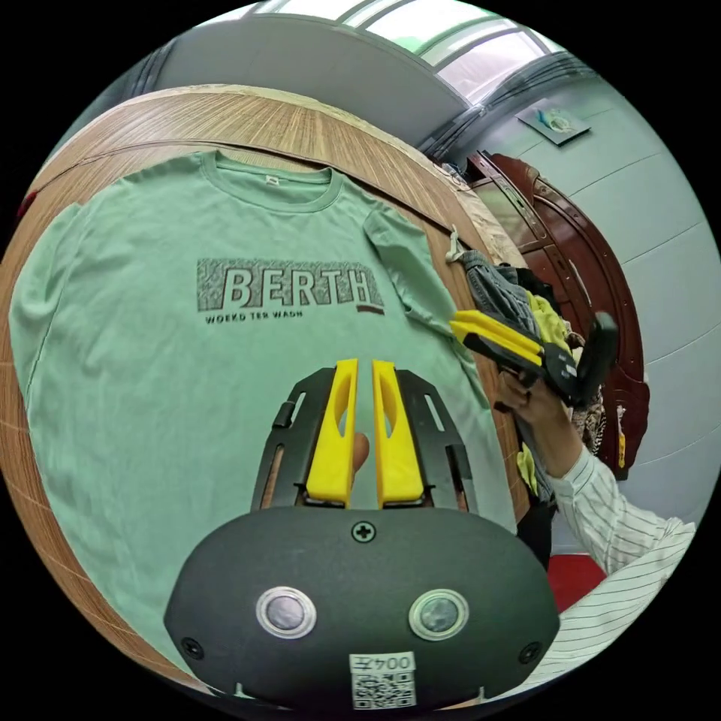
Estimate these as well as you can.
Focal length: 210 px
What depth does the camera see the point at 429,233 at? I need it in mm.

462

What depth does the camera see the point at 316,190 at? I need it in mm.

286

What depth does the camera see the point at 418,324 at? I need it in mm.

319

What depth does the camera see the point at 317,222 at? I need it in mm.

266

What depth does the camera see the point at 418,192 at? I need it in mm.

537

